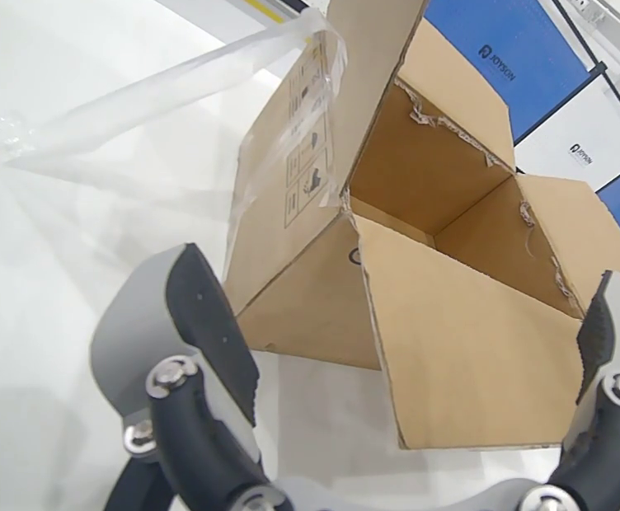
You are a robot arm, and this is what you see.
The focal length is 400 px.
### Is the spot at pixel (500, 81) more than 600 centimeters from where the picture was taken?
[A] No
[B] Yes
A

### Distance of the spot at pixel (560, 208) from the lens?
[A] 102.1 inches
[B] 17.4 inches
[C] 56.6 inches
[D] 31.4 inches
B

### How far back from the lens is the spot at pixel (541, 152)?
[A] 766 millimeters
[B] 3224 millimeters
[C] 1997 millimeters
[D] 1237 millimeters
B

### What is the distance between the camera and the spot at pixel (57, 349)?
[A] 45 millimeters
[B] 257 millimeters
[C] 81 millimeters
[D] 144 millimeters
B

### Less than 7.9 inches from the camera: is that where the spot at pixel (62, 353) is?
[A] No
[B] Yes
A

